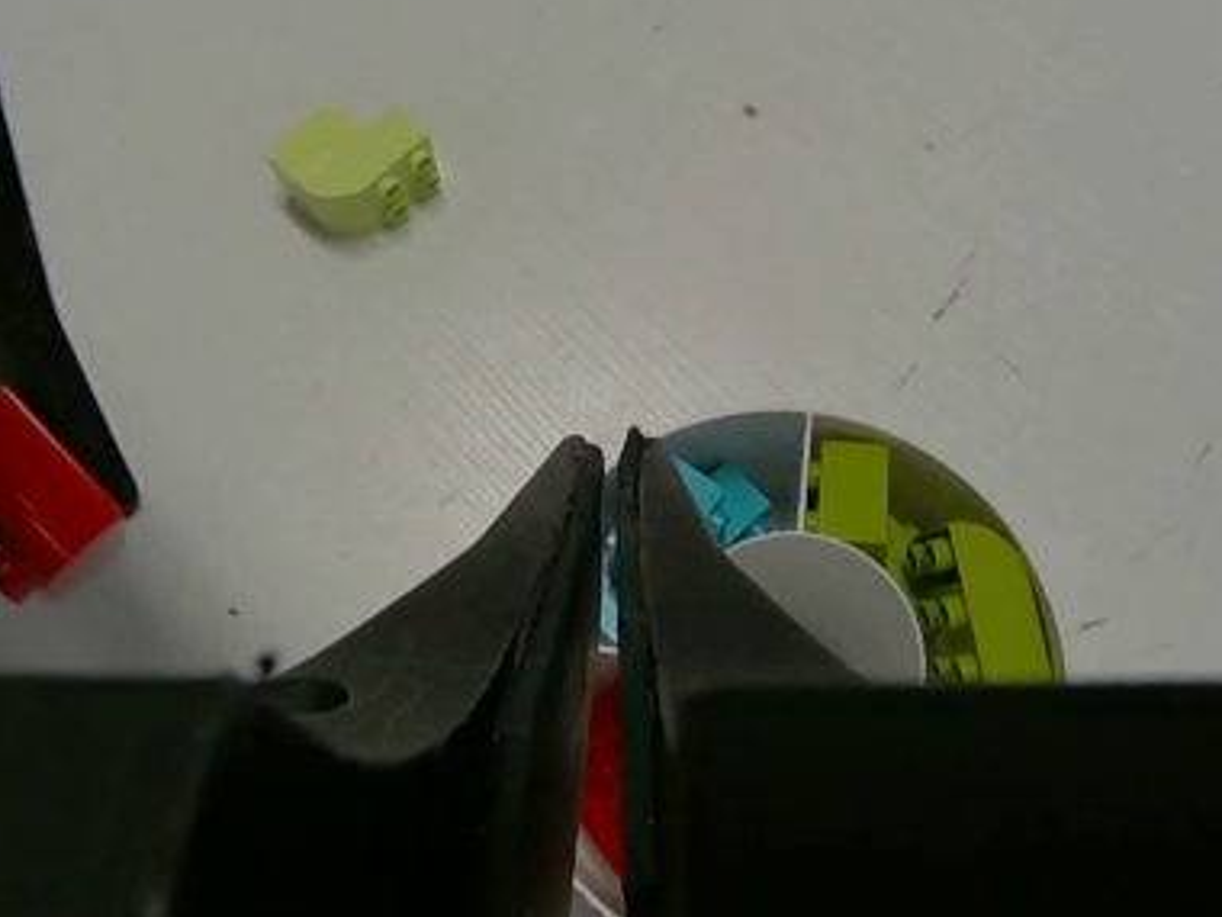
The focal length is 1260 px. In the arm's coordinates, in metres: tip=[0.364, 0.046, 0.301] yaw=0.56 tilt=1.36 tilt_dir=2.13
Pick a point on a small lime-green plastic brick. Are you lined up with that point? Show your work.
Small lime-green plastic brick: pixel (355, 178)
Spot straight below the gripper: (624, 785)
Gap right in the picture ~ -0.105 m
Gap up in the picture ~ 0.205 m
Picture right, in the arm's axes = (cos(yaw), sin(yaw)) = (cos(0.56), sin(0.56)) = (0.847, 0.531)
Picture up, in the arm's axes = (-sin(yaw), cos(yaw)) = (-0.531, 0.847)
Move = gap right * picture right + gap up * picture up = -0.105 * (0.847, 0.531) + 0.205 * (-0.531, 0.847) = (-0.198, 0.118) m
New position = tip + move = (0.364, 0.046) + (-0.198, 0.118) = (0.166, 0.164) m
Distance to move = sqrt((-0.198)**2 + 0.118**2) = 0.230 m
Lined up (within 0.02 m)? 0.230 >= 0.02, so no
